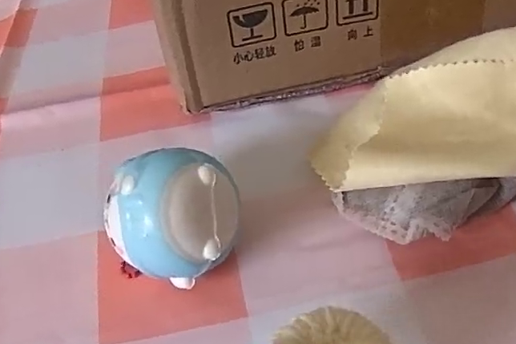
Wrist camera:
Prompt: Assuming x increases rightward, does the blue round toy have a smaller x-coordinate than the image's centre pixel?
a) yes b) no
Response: a

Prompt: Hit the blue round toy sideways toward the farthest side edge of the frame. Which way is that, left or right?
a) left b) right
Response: b

